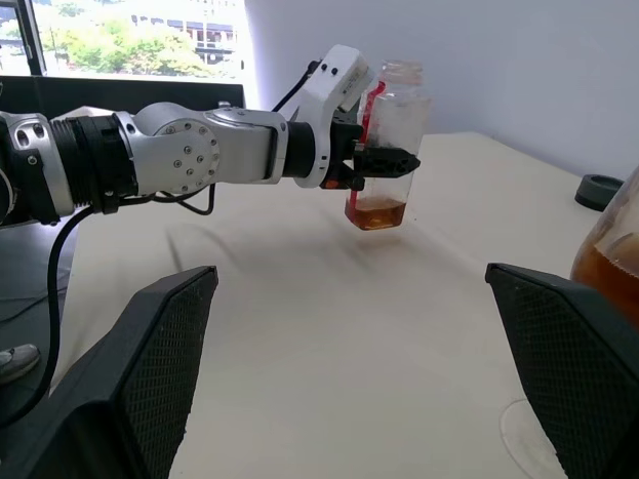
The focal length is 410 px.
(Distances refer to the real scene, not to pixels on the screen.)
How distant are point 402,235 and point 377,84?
0.188 metres

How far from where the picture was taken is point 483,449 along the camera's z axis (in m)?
0.253

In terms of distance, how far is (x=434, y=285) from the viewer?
0.403m

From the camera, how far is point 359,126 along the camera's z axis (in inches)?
14.33

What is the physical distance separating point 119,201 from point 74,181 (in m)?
0.033

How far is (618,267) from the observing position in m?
0.161

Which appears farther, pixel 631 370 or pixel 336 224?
pixel 336 224

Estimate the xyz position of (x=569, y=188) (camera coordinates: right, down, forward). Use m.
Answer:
(0.414, -0.085, 0.670)

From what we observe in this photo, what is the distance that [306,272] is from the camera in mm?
402

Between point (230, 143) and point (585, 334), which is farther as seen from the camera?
point (230, 143)

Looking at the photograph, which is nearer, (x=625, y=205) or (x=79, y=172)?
(x=625, y=205)

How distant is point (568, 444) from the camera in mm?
73

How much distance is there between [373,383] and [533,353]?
0.735 feet

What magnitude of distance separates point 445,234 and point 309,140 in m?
0.232

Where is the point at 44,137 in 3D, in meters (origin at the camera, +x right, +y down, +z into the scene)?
(-0.171, -0.063, 0.246)

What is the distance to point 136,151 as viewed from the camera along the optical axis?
270 mm

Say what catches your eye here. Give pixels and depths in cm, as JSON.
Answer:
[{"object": "drink", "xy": [378, 214], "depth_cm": 43.1}, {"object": "bottle", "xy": [389, 144], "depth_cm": 38.0}]

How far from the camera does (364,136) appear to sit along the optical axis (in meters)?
0.376
